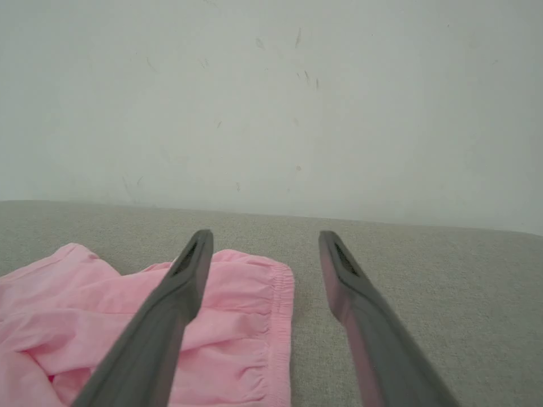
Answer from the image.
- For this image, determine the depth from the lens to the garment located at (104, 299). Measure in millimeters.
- Approx. 225 mm.
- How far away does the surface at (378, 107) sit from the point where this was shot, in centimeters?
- Approx. 45.8 cm.
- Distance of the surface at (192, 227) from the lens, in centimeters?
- Approx. 40.4 cm.
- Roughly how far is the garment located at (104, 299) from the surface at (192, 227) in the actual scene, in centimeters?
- Approx. 18.5 cm.
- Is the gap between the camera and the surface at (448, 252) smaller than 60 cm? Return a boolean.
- True
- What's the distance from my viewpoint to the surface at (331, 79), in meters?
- Approx. 0.447 m.
